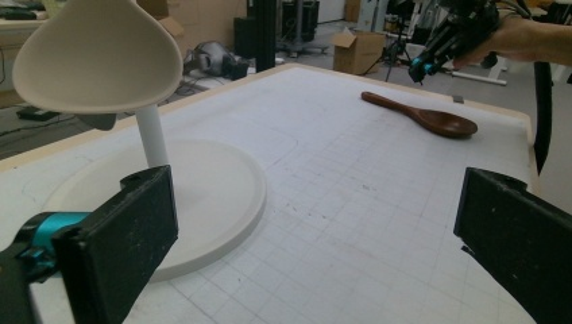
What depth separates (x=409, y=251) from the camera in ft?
0.840

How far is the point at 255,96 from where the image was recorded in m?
0.562

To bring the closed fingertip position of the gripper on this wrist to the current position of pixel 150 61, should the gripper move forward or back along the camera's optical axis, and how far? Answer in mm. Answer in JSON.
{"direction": "forward", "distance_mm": 63}

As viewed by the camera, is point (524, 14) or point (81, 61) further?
point (524, 14)

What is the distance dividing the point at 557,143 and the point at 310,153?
2.322 meters

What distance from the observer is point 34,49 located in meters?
0.161

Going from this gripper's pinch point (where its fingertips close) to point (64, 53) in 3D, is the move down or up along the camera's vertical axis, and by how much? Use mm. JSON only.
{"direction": "up", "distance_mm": 69}

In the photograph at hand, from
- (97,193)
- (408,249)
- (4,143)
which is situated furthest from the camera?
(4,143)

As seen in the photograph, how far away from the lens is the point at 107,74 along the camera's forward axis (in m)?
0.173

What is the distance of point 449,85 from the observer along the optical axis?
2.817 m

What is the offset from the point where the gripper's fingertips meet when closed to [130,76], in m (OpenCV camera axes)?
(-0.103, -0.058, 0.061)

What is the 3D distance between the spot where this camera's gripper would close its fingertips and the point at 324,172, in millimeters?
244

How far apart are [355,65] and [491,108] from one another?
243.8 centimetres

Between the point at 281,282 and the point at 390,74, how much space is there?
315.0 centimetres

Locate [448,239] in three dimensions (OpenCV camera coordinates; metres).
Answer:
(0.151, 0.073, 0.271)

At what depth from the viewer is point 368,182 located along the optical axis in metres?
0.341

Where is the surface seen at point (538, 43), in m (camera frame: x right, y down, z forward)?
(0.348, -0.162, 0.401)

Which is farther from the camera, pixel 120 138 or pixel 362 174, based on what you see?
pixel 120 138

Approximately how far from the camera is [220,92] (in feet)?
1.880

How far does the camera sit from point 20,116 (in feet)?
5.930

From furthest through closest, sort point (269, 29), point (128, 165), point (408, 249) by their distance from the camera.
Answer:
point (269, 29), point (128, 165), point (408, 249)

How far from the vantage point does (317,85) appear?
0.631 m

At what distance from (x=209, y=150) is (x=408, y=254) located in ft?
0.814

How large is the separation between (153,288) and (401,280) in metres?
0.191

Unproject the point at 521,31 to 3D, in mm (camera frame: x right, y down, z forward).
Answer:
(325, -180, 402)

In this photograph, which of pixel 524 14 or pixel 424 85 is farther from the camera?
pixel 424 85

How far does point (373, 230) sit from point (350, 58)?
2.822 metres
